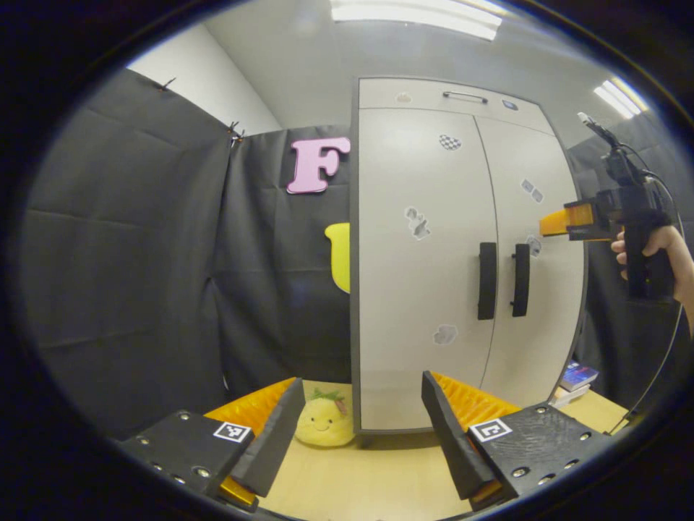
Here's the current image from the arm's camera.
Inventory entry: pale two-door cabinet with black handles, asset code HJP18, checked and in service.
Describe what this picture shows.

A fisheye view shows two gripper fingers in front of a pale two-door cabinet on a wooden surface, with a smiling yellow plush toy, dark curtains behind and a hand holding another gripper at the right.

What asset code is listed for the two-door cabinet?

HJP18

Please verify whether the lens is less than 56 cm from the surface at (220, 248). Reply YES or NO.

NO

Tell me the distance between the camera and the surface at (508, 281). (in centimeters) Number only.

35.6

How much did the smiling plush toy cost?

The photo doesn't show what the plush toy cost, so I can't tell.

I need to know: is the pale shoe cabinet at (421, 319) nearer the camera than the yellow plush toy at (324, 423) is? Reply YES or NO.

YES

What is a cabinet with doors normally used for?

Storing things

